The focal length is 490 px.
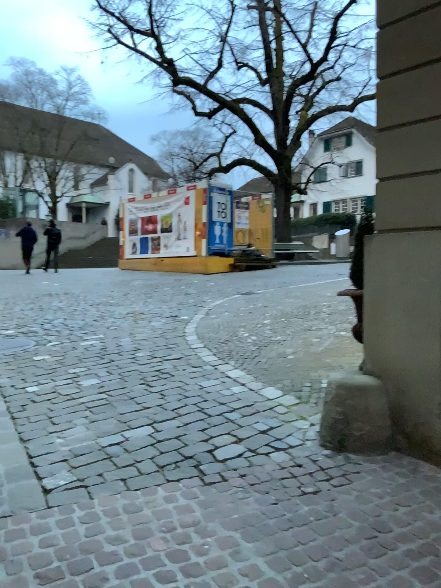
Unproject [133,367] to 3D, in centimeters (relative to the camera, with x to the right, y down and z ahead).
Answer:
(-84, 77, 472)

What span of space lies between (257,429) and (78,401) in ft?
4.63

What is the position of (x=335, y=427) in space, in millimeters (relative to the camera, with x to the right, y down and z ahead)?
(741, 894, 3121)

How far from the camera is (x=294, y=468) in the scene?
2.82 metres

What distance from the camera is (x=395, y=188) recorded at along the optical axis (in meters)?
3.04

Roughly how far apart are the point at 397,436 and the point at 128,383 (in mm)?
2247

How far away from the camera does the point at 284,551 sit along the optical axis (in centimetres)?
208

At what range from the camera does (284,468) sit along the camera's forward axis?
2.82 m

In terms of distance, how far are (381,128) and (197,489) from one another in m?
2.41

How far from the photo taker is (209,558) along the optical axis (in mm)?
2021

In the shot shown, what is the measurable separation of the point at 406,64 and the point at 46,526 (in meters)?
3.17

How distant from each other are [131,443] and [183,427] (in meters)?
0.43

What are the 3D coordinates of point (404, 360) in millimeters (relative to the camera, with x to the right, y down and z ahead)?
(1139, 450, 3006)

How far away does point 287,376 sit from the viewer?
4.47 meters

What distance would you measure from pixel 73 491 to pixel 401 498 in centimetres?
168

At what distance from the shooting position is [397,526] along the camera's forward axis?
226cm

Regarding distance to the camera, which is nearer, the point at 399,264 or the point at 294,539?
the point at 294,539

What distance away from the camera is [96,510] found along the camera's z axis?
233cm

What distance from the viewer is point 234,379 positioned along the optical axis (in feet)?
14.7
